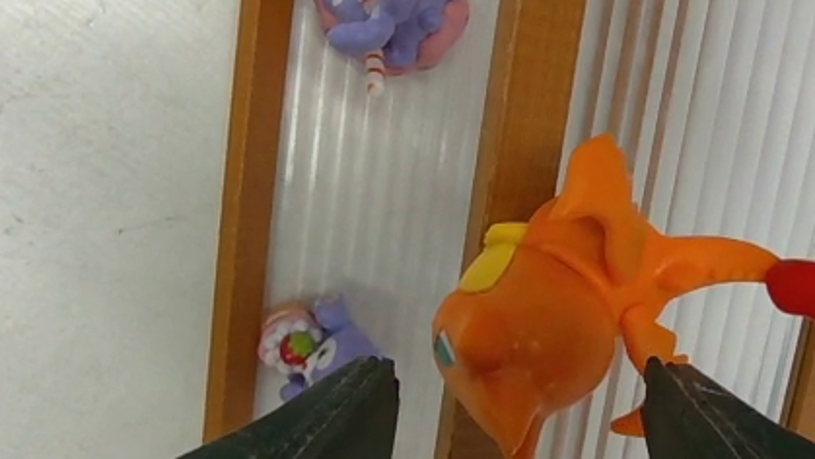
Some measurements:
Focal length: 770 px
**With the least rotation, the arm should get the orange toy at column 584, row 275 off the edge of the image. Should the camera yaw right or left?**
left

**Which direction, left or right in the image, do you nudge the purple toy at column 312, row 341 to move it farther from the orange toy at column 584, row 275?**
left

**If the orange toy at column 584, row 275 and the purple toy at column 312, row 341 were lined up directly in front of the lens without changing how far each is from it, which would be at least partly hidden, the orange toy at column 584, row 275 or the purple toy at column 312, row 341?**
the purple toy

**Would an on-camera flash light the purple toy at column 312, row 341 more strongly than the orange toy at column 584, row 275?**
no

